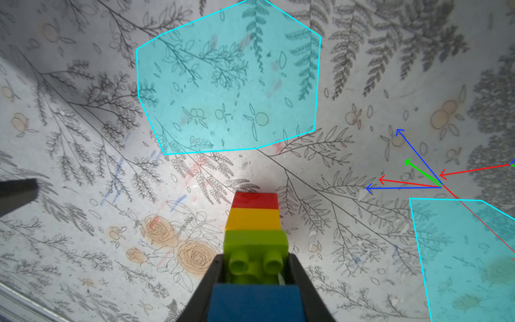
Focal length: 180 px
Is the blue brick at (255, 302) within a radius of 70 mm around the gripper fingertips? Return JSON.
{"answer": true}

